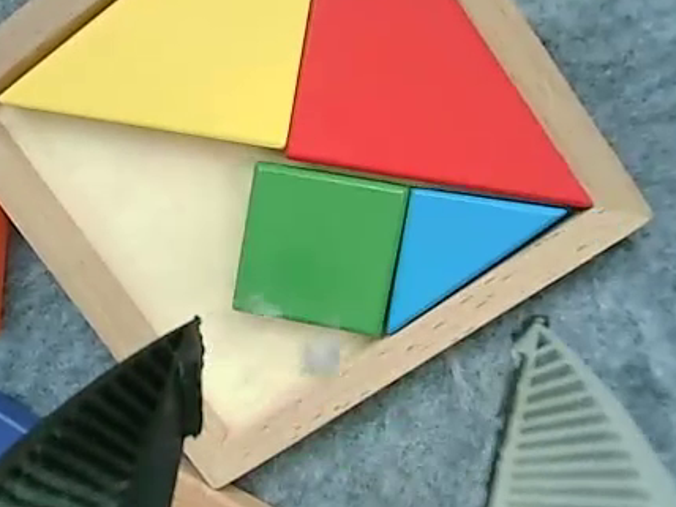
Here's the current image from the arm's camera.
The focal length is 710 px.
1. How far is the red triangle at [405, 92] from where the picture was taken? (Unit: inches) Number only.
6.1
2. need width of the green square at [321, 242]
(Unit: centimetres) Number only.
3.5
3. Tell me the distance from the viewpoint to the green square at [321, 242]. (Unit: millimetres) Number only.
163
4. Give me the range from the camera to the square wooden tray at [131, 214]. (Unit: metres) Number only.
0.175
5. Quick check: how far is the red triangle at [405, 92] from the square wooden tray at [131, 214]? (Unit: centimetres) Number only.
7.0
